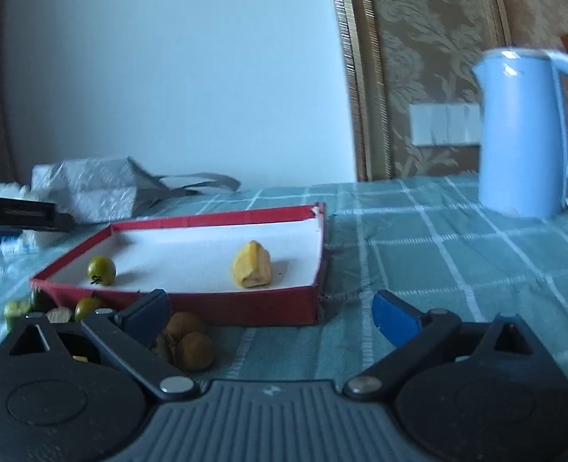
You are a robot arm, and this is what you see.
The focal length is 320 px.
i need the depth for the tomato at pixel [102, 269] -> Approx. 0.309m.
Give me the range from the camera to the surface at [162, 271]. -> Approx. 0.351m.
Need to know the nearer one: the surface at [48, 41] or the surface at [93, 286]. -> The surface at [93, 286].
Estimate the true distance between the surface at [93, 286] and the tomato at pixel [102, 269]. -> Approx. 0.030m.
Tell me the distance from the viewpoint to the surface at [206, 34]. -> Approx. 0.689m.
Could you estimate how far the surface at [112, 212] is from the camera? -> Approx. 0.548m.
